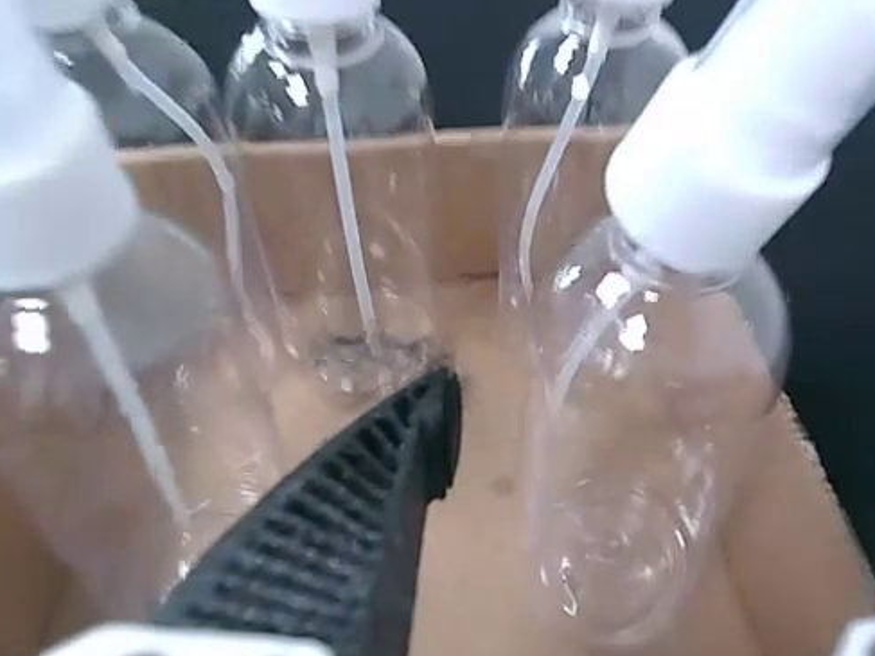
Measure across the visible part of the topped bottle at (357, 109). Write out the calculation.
True span ~ 3.9 cm
Edge pixels: (244, 144), (426, 88)
Span in the image = sqrt((426 - 244)**2 + (144 - 88)**2) = 190 px
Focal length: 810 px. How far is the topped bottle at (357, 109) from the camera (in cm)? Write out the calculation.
Distance from the camera = focal length * true span / span in the image = 810 * 3.9 / 190 = 16.6 cm
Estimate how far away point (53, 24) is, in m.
0.131
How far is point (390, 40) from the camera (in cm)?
16.8
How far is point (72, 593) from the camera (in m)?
0.182
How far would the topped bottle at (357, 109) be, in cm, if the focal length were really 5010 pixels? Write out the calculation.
Distance from the camera = focal length * true span / span in the image = 5010 * 3.9 / 190 = 102.8 cm
